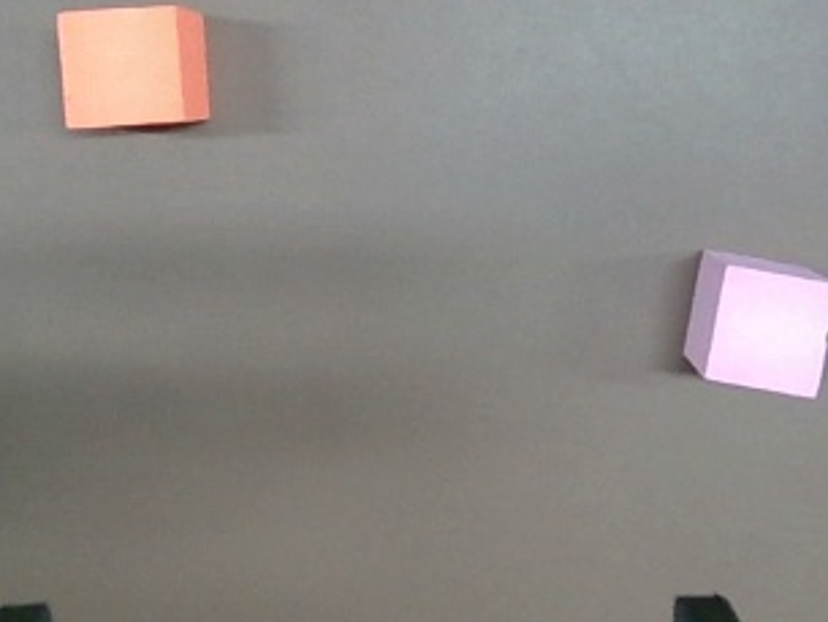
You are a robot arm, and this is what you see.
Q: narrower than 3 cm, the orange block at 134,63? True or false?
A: false
